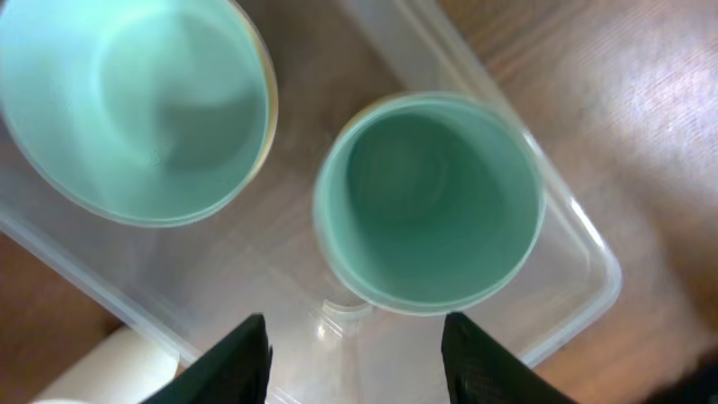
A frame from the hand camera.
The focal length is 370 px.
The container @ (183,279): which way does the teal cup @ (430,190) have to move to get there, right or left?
Left
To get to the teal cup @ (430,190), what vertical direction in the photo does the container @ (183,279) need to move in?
Up
